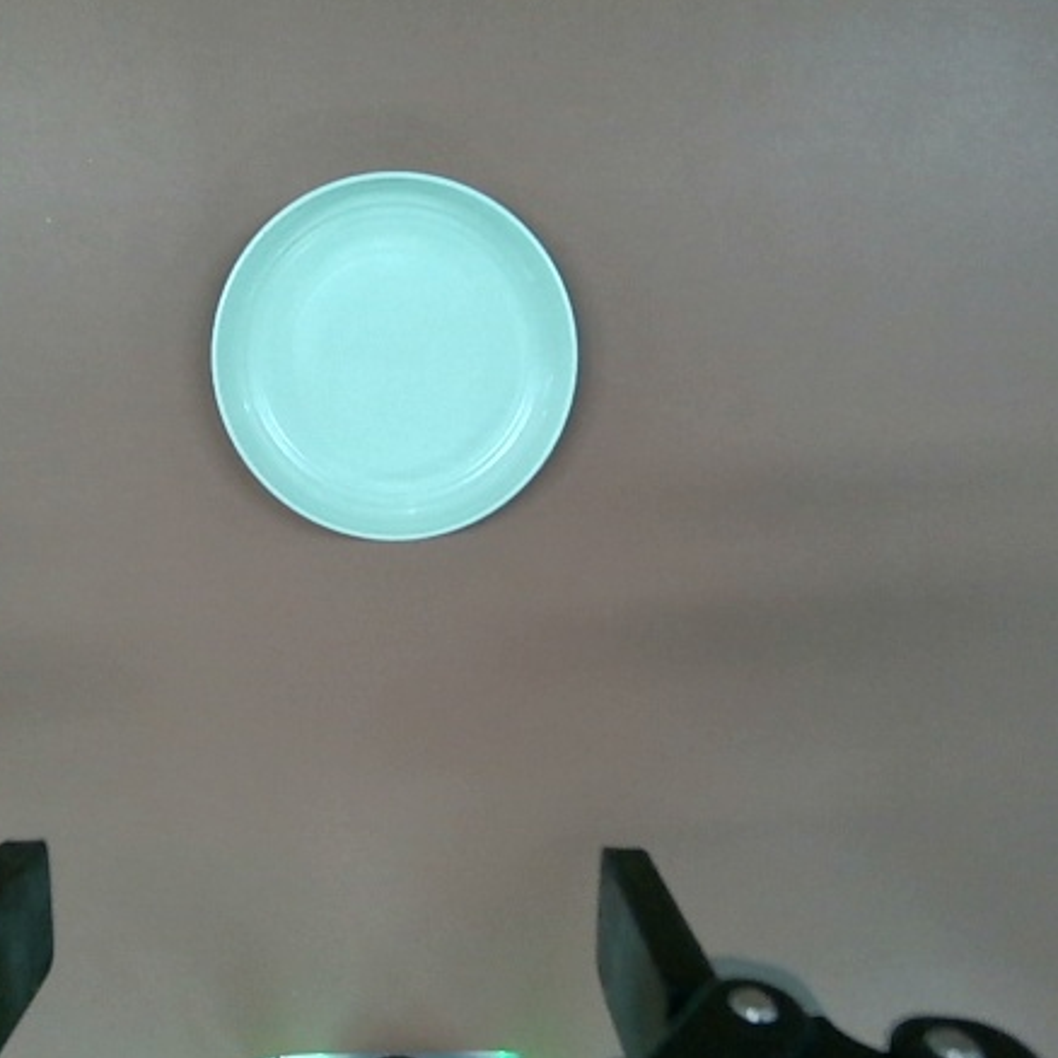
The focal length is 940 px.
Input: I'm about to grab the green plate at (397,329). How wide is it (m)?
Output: 0.197 meters
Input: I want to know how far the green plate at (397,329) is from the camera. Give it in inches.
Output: 20.7 inches
